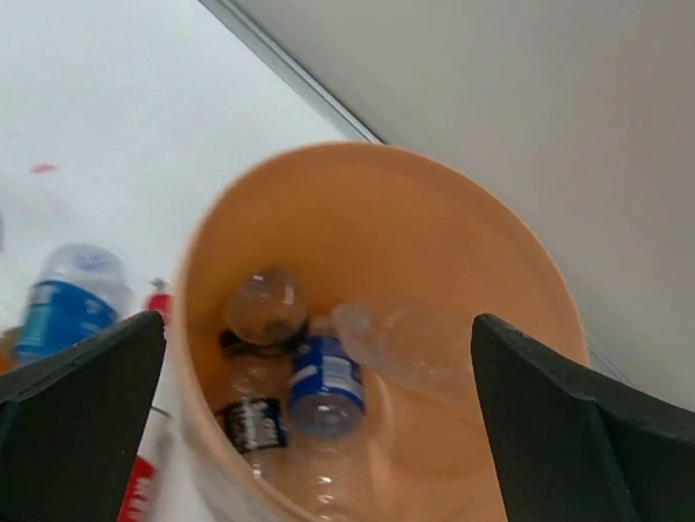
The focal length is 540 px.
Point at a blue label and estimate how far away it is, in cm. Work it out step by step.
Pixel: (326, 370)
Edges: (292, 369), (361, 374)
Size in the image = √((361 − 292)² + (374 − 369)²) = 69 px
Real size ≈ 5.8 cm
Depth = focal length × real size ÷ size in the image = 540 × 5.8 ÷ 69 = 45.4 cm
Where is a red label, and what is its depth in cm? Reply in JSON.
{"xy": [140, 500], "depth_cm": 38.1}
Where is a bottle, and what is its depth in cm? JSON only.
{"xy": [413, 345], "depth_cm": 45.8}
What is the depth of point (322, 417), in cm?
44.1
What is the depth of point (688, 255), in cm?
50.2
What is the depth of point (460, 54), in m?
0.56
